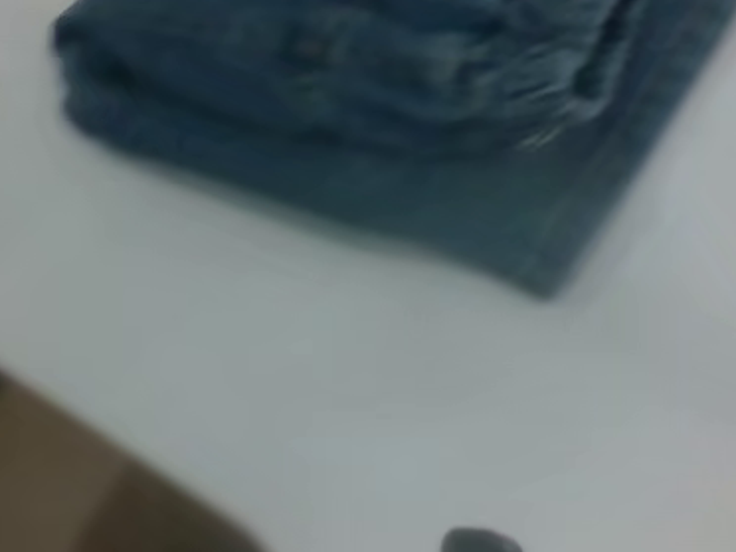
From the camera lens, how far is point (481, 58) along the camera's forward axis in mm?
492

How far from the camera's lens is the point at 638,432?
0.48 meters

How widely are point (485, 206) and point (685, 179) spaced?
86 mm

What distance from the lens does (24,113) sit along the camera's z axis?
0.57 meters

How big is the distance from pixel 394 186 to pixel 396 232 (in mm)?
21

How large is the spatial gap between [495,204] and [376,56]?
80 millimetres

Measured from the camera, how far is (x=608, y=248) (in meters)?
0.51

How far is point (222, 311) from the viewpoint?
0.52 meters

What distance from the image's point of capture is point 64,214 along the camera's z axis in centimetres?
54.3

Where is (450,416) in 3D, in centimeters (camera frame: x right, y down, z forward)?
(3.3, 5.7, 48.7)

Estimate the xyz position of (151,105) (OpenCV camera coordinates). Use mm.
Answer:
(-99, -78, 546)

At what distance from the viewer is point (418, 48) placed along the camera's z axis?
0.50m

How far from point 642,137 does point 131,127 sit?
22.6cm

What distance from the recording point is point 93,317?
0.52 metres

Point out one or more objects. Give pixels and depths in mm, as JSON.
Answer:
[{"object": "pants", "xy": [414, 42], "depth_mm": 503}]
